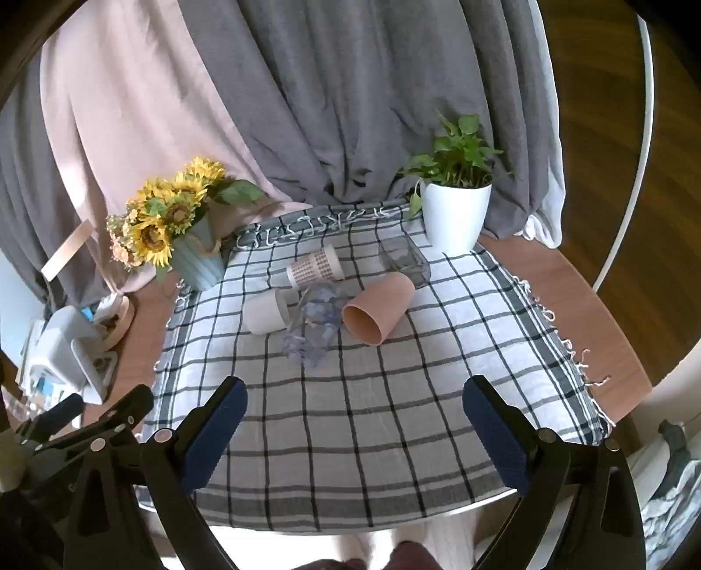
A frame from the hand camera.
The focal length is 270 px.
Query: In terms of depth, which comes first from the camera: the white cup at (265,312) or the checked cloth at (351,417)?
Result: The checked cloth, it seems.
Query: What's the depth to the pink cup at (379,307), in m? Round it.
Result: 0.37 m from the camera.
Query: Of the surface at (169,255) and the surface at (357,132), which has the smaller depth?
Result: I'd say the surface at (169,255).
Query: Find the distance between the checked-pattern cup at (316,266) and the surface at (357,132). Measure in m. Round it.
Result: About 0.28 m.
Query: Need depth of the surface at (334,312) from the camera. Measure in m. Round it.
Result: That's 0.39 m.
Query: Depth reading at the checked-pattern cup at (316,266), in m? Round it.
Result: Approximately 0.47 m.
Query: Along the viewing direction, how far away is the surface at (529,367), in m? Round it.
Result: It's about 0.33 m away.
